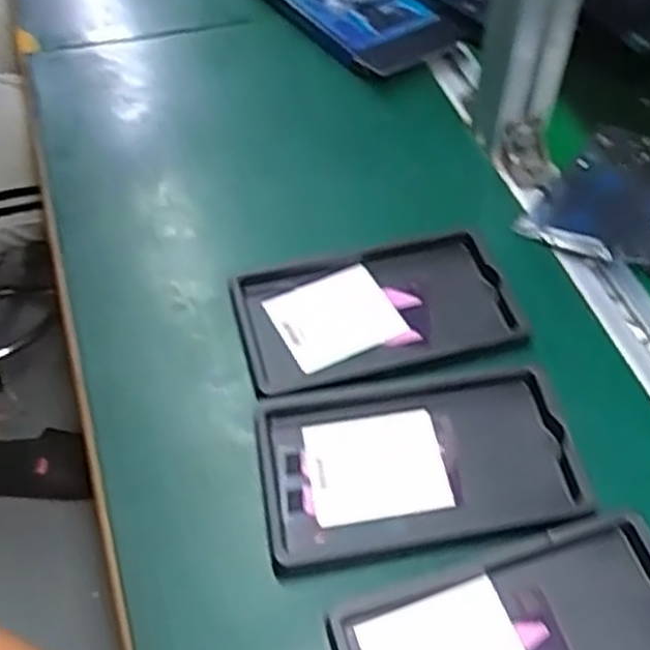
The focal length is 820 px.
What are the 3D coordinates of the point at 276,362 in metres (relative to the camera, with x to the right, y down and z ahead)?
(-0.026, 0.021, 0.460)

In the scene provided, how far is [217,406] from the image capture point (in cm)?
44.2

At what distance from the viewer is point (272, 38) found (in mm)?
667

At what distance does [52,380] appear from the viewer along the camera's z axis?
3.915ft

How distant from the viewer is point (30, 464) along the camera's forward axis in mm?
1166

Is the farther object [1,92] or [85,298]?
[1,92]

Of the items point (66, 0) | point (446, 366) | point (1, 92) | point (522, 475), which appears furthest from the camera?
point (1, 92)

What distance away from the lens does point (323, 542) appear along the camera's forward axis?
1.290 ft

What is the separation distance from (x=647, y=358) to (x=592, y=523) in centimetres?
13.1

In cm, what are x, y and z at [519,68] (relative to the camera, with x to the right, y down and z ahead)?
(12.5, -16.5, 51.7)

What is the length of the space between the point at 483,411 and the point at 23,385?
91.7 cm

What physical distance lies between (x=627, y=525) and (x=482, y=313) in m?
0.148

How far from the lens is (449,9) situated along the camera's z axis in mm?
639

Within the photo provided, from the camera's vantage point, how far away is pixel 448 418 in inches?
17.28

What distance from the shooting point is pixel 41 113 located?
604 millimetres

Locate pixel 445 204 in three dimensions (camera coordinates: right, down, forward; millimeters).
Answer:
(101, -101, 675)

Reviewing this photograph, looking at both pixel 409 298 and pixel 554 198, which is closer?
pixel 409 298

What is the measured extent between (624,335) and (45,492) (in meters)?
0.918

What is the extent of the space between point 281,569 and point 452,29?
44.3 cm

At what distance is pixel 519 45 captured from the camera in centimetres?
50.5

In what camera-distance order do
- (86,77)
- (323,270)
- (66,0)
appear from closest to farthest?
(323,270), (86,77), (66,0)

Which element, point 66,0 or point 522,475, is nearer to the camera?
point 522,475

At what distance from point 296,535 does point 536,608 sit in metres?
0.117
